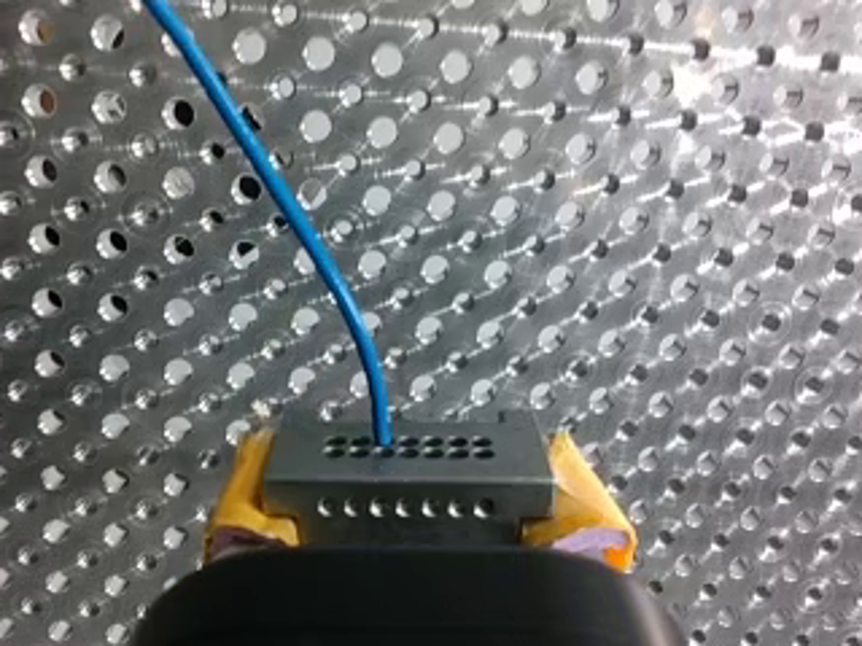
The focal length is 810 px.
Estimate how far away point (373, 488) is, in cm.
11.5
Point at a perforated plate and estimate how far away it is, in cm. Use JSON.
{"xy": [634, 189], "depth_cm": 25.1}
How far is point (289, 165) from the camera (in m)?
0.245
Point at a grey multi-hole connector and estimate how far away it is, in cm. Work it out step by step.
Location: (445, 488)
Edge pixels: (265, 479), (550, 479)
Size in the image = 550 − 265 = 285 px
Actual size ≈ 4.0 cm
Depth = focal length × actual size ÷ size in the image = 810 × 4.0 ÷ 285 = 11.4 cm
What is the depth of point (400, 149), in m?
0.245
